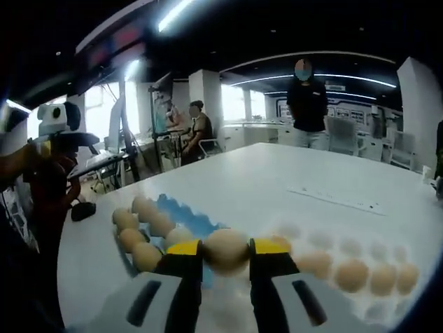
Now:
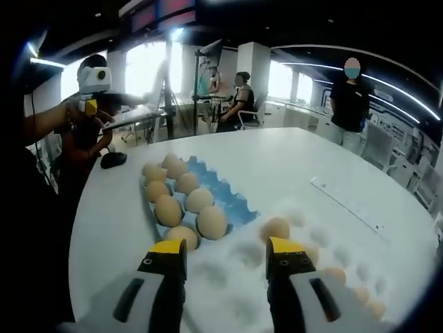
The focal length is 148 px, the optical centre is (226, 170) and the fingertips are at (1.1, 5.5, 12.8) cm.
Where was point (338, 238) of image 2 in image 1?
[337, 232]
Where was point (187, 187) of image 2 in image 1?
[163, 229]
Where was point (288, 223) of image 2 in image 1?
[285, 239]
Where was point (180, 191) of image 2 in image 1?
[157, 235]
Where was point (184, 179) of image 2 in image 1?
[157, 221]
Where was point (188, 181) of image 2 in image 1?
[162, 221]
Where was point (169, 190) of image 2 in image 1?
[144, 236]
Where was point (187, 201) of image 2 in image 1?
[165, 244]
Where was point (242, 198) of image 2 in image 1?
[225, 227]
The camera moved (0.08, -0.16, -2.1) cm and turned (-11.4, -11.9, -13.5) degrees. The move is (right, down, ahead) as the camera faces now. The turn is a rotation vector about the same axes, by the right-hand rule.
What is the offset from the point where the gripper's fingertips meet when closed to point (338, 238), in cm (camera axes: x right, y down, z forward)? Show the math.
Same point in image 1: (337, 232)
Lens distortion: too large to triangulate
Estimated depth ≈ 16.3 cm
Right of the camera ≈ 17.6 cm
Down from the camera ≈ 10.6 cm
Offset = (right, down, depth) - fingertips = (17.6, 10.6, 16.3) - (1.1, 5.5, 12.8) = (16.5, 5.1, 3.5) cm
Would the fingertips close on that exact spot? no
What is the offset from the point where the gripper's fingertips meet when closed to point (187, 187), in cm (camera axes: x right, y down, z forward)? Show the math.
Same point in image 1: (163, 229)
Lens distortion: too large to triangulate
Estimated depth ≈ 23.4 cm
Right of the camera = (x - centre x) × depth / focal length = (187 - 226) × 23.4 / 148 = -6.2 cm
Down from the camera = (y - centre y) × depth / focal length = (187 - 170) × 23.4 / 148 = 2.7 cm
Offset = (right, down, depth) - fingertips = (-6.2, 2.7, 23.4) - (1.1, 5.5, 12.8) = (-7.3, -2.8, 10.6) cm
Would the fingertips close on that exact spot? no
